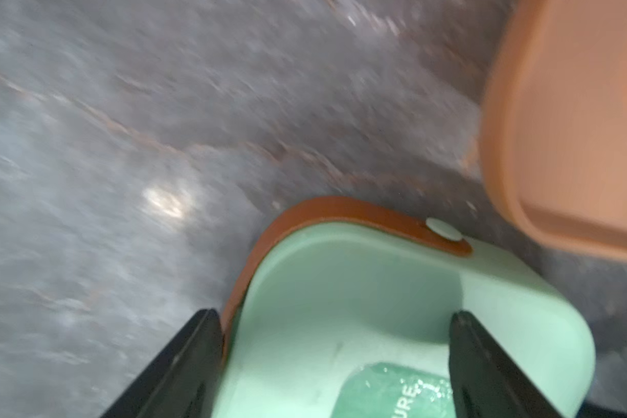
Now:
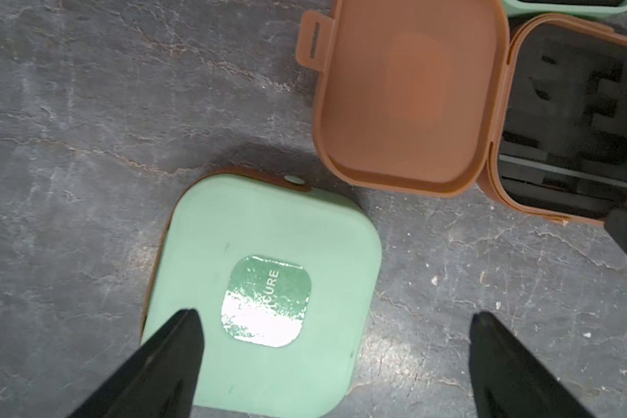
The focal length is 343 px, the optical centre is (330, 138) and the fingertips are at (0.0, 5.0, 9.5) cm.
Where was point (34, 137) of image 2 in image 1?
out of view
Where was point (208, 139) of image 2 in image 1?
[248, 101]
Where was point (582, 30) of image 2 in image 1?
out of view
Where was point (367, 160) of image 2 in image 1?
[561, 194]
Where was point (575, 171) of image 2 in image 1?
out of view
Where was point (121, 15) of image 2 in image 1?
out of view
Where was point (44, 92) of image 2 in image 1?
out of view
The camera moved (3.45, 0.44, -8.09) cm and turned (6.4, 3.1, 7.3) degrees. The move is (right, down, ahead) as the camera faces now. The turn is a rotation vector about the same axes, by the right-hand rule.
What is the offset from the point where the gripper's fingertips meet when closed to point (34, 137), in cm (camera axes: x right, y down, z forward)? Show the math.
Match in image 1: out of view, so can't triangulate
Estimated depth ≈ 17.5 cm
Right of the camera = (x − centre x) × depth / focal length = (34 − 330) × 17.5 / 343 = -15.1 cm
Down from the camera = (y − centre y) × depth / focal length = (137 − 138) × 17.5 / 343 = -0.1 cm
Offset = (right, down, depth) − fingertips = (-15.1, -0.1, 17.5) − (0.0, 5.0, 9.5) = (-15.1, -5.1, 8.0) cm
Is that point where the fingertips would close? no
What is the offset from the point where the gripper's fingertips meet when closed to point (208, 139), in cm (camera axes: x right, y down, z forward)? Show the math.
Match in image 1: (248, 101)
Lens distortion: small
Corrected for the turn = (248, 101) rotated by (-6.4, -3.1, -7.3) degrees = (227, 151)
Shift in x = 227 − 208 = 19 px
Pixels from centre = 227 − 330 = -103 px
Depth = (focal length × move right − pixels from centre × move ahead) / shift = (343 × 3.45 − (-103) × (-8.09)) / 19 = (1183.35 − 833.27) / 19 = 350.08 / 19 = 18.4 cm
Right of the camera = (x − centre x) × depth / focal length = (208 − 330) × 18.4 / 343 = -6.5 cm
Down from the camera = (y − centre y) × depth / focal length = (139 − 138) × 18.4 / 343 = 0.1 cm
Offset = (right, down, depth) − fingertips = (-6.5, 0.1, 18.4) − (0.0, 5.0, 9.5) = (-6.5, -4.9, 8.9) cm
Is that point where the fingertips would close? no
